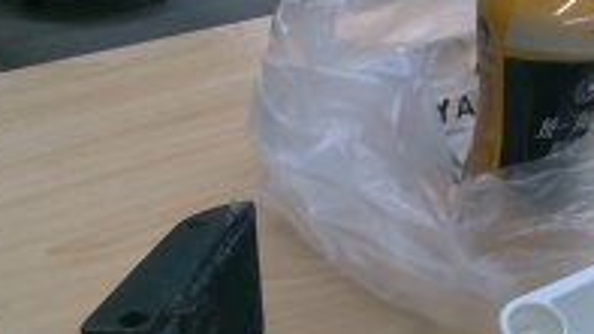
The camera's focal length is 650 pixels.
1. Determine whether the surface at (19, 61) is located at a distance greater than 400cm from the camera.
No
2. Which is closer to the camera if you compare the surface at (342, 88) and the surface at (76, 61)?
The surface at (342, 88)
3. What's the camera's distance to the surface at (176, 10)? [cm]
187.3cm
